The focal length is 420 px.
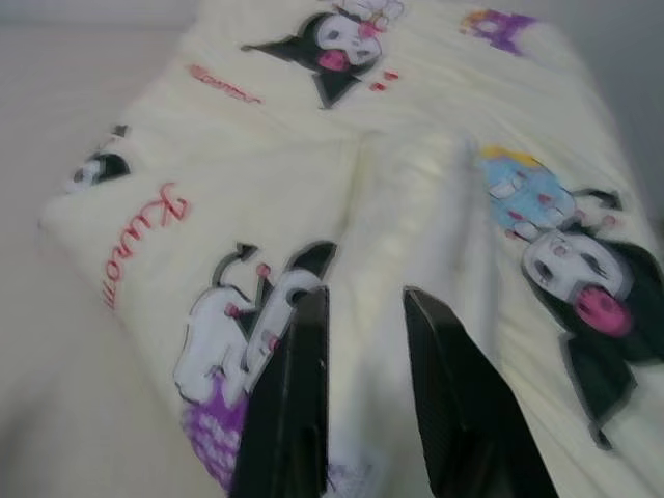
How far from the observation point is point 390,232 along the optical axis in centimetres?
29.4

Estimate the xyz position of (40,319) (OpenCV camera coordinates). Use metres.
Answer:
(-0.300, 0.077, 0.437)

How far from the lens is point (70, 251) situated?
0.440 m

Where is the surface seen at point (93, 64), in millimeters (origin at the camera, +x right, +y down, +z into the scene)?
(-436, -330, 776)

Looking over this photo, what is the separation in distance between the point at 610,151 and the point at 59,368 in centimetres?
60.2

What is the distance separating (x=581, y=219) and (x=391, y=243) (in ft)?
0.816

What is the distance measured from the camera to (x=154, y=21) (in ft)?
2.733

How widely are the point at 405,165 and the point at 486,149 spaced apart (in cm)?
19.1

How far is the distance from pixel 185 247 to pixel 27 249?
0.264 m

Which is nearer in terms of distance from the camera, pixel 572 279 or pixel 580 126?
pixel 572 279

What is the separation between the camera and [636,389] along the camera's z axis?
32.5cm

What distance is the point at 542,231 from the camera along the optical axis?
0.411 metres

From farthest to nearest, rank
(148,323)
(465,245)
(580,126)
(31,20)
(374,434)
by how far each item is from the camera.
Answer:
1. (31,20)
2. (580,126)
3. (148,323)
4. (465,245)
5. (374,434)

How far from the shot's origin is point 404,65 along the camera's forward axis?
600mm

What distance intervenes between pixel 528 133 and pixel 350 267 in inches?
12.83

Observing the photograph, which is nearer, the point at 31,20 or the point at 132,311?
the point at 132,311

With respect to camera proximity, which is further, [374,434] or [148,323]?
[148,323]

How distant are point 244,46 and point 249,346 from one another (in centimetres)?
52.9

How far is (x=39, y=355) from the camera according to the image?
41.1cm

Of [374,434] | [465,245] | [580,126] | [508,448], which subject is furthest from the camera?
[580,126]

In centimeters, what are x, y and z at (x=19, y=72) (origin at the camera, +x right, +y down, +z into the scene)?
(-57.4, -31.7, 78.0)

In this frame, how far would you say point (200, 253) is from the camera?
14.41 inches

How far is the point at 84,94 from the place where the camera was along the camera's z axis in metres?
0.729
